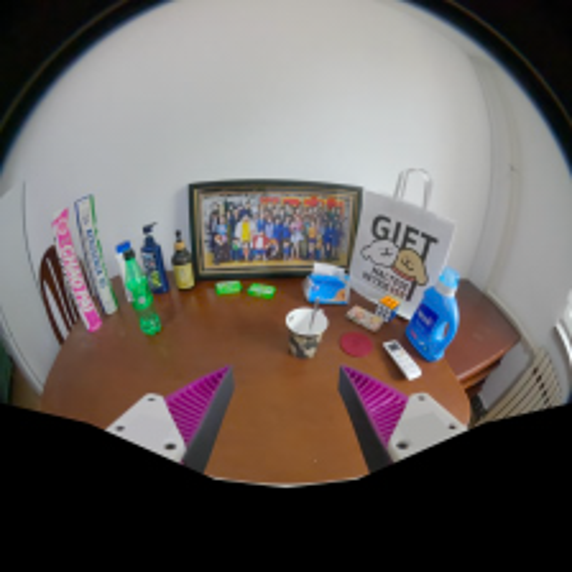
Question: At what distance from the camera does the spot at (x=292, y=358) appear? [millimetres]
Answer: 516 millimetres.

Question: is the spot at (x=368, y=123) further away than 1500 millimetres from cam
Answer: No.

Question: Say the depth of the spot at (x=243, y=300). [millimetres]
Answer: 709 millimetres.

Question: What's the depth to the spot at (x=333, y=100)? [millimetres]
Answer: 590 millimetres.

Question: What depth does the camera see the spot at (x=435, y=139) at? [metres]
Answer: 0.684 metres.

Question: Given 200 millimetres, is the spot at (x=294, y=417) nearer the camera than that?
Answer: No.

